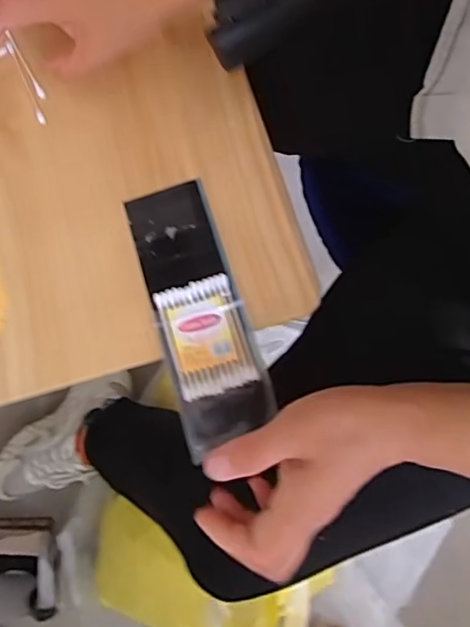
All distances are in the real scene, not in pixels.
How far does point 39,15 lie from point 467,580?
4.865ft

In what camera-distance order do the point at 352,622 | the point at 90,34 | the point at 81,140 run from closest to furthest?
the point at 90,34
the point at 81,140
the point at 352,622

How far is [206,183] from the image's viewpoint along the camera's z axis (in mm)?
352

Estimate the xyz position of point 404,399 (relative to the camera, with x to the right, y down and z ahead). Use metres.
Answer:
(0.089, 0.038, 0.327)

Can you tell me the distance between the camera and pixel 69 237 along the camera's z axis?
0.336m

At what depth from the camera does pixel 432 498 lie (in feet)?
1.481

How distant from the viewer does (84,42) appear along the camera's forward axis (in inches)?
11.18

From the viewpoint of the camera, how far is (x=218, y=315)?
0.353 m

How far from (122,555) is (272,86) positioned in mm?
613

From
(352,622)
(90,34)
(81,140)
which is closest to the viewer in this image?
(90,34)

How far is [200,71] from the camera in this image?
324 millimetres

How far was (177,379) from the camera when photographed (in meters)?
0.357

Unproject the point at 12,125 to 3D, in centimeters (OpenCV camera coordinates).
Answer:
(-16.5, -14.0, 31.8)

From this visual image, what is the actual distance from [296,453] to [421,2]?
0.329 m

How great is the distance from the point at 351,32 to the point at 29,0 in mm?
251

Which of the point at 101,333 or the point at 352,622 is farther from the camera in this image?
the point at 352,622

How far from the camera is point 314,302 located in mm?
374

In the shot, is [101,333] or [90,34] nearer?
[90,34]

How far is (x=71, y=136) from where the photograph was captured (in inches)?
12.88

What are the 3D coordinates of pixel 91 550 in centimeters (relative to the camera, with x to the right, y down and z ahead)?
(-23.3, 33.4, 83.4)

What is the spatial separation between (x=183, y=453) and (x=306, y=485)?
31.1 cm

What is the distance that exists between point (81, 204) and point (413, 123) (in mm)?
240
